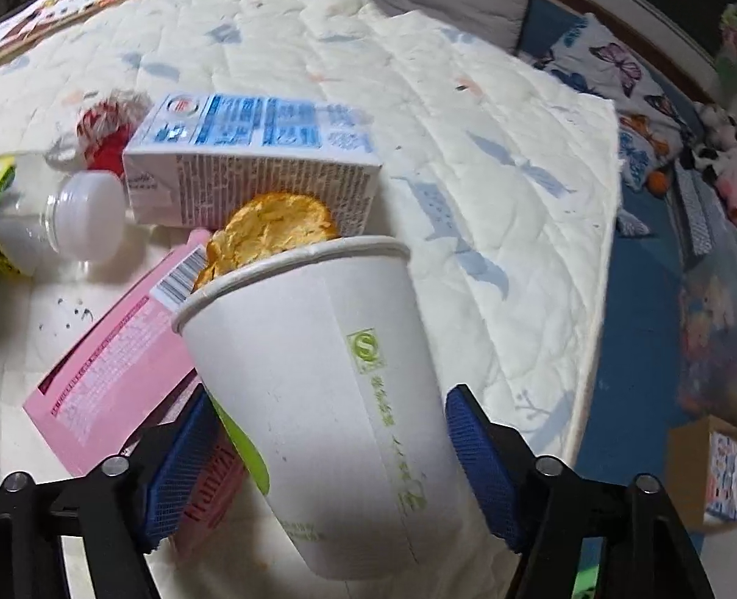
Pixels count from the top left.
* **the paper cup located at 330,386 z distance from camera (inches):** 3.2
* **farther one between the spot at pixel 501,442 and the spot at pixel 484,213:** spot at pixel 484,213
* **the spot at pixel 578,449 depth estimate (inches):** 6.3
* **more remote of the spot at pixel 484,326 and the spot at pixel 316,367:** spot at pixel 484,326
* **camera-to-spot at pixel 548,384 distance (inches):** 6.6
* **the spot at pixel 503,449 camera range (inches):** 3.3
